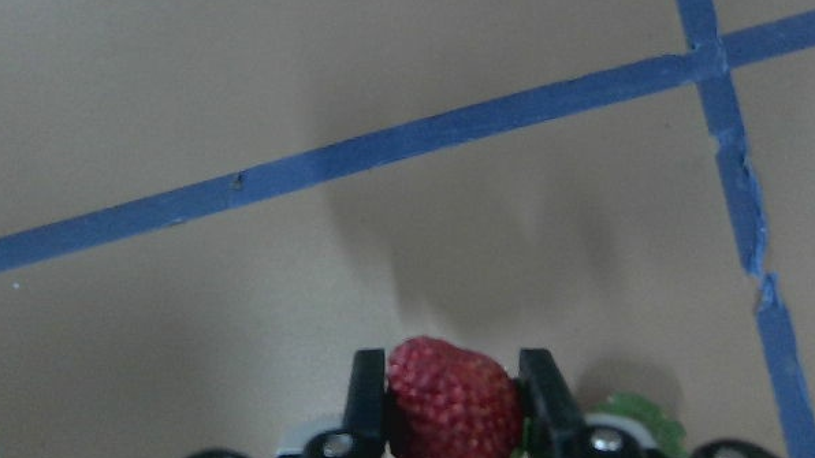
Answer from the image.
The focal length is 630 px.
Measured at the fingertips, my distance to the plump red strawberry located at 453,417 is 18mm.
